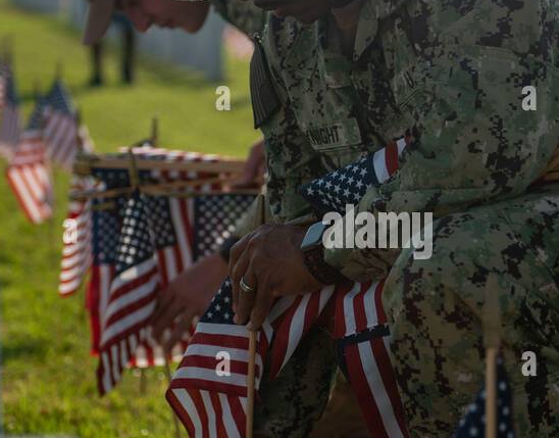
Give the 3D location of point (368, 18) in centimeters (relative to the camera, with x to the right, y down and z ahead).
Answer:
(21, -47, 316)

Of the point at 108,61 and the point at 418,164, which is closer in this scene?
the point at 418,164

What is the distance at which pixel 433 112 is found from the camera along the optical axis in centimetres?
279

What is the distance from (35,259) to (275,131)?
469 cm

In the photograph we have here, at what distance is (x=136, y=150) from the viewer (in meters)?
5.32

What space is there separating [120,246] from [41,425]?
0.72 metres

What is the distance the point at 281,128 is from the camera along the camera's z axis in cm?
361

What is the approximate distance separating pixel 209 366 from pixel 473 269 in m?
0.98

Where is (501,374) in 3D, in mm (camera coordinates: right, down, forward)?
(376, 263, 2268)

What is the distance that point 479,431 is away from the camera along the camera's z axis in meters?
2.25

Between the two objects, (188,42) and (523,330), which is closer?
(523,330)

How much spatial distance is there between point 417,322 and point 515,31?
0.63 m

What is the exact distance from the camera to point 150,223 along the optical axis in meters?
5.00

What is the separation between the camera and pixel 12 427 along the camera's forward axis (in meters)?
4.96

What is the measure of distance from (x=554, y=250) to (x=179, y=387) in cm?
113

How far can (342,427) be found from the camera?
16.4 feet

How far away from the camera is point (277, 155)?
3.61 m

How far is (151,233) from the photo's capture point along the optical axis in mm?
4999

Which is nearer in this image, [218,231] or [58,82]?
[218,231]

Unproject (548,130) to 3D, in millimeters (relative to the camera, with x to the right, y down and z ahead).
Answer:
(562, -186, 2808)

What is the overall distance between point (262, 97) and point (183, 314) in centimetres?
121

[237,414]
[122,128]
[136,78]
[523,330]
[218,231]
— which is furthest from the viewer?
[136,78]

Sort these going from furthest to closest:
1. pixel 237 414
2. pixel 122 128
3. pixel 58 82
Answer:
pixel 122 128
pixel 58 82
pixel 237 414
